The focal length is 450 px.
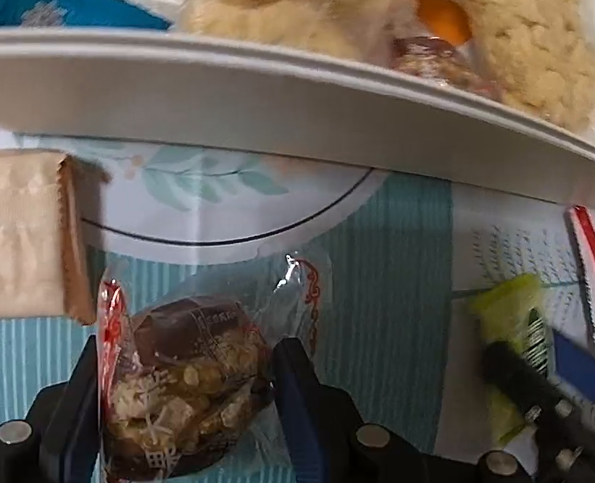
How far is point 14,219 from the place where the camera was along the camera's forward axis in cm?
11.6

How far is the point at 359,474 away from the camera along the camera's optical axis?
74mm

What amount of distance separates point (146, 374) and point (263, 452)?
0.157 ft

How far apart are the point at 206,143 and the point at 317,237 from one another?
2.06 inches

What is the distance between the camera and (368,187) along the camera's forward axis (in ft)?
0.568

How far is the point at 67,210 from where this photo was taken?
123 mm

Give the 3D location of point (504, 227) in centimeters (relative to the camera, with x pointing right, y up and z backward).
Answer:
(10.1, 0.6, -19.9)

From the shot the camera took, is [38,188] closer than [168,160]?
Yes

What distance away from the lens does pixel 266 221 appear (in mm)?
158

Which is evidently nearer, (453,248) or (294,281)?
(294,281)

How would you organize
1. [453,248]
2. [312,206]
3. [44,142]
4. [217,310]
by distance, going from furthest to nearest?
[453,248] > [312,206] > [44,142] > [217,310]

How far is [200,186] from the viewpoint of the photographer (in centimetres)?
15.0

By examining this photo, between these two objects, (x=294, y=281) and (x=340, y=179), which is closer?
(x=294, y=281)

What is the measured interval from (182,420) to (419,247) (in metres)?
0.123

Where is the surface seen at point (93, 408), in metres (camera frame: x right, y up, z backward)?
(-0.041, -0.035, -0.081)

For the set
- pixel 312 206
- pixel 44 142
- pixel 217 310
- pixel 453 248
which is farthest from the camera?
pixel 453 248

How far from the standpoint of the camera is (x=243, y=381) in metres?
0.102

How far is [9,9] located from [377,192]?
0.150m

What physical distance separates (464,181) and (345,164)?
57mm

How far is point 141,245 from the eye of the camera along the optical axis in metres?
0.142

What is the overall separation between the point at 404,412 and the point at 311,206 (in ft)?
0.308

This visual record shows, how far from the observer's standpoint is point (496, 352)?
19.1 centimetres

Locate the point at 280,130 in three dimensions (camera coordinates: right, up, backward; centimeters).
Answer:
(-0.4, 3.2, -12.9)
